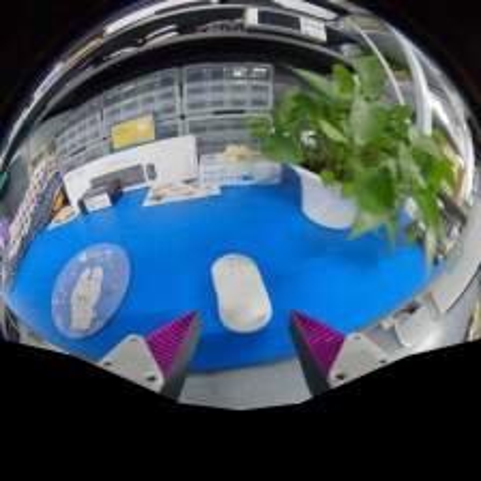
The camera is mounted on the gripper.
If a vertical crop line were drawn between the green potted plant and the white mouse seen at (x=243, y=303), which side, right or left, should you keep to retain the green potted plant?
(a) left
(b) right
b

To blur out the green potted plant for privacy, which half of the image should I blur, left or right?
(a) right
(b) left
a

